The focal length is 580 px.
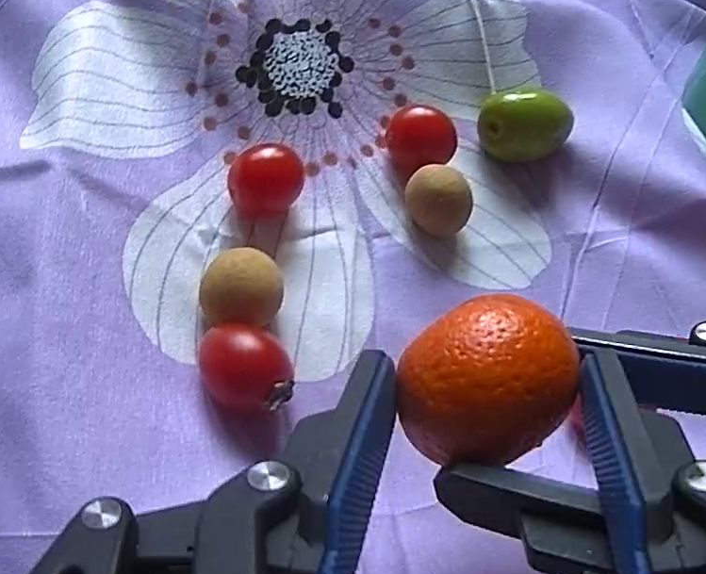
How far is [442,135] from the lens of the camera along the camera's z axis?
22.0 cm

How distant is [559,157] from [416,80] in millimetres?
74

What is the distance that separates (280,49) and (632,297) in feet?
0.581

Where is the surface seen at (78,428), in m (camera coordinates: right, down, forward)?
(-0.074, 0.038, 0.138)

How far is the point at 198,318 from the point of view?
0.180m

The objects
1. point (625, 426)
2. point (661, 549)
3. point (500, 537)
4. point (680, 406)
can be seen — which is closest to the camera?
point (661, 549)

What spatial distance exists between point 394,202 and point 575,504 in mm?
149

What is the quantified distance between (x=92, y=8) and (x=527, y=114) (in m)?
0.190

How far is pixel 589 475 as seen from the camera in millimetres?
169

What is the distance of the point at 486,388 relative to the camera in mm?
105

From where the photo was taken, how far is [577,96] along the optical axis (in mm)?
253

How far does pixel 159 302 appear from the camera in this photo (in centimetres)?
17.6

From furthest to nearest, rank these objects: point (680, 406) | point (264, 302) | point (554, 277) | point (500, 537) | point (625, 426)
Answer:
point (554, 277) → point (264, 302) → point (500, 537) → point (680, 406) → point (625, 426)

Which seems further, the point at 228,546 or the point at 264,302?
the point at 264,302

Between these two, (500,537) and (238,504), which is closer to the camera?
(238,504)

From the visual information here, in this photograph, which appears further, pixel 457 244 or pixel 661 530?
pixel 457 244

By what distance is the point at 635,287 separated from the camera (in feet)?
0.699

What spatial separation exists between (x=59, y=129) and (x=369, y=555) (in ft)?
0.527

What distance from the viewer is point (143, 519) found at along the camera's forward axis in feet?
0.276

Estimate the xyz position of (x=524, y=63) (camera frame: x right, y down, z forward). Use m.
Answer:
(0.081, -0.109, 0.257)

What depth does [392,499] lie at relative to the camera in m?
0.158

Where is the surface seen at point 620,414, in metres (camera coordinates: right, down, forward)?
(0.044, 0.022, 0.088)

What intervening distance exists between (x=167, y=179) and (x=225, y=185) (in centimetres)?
2.3
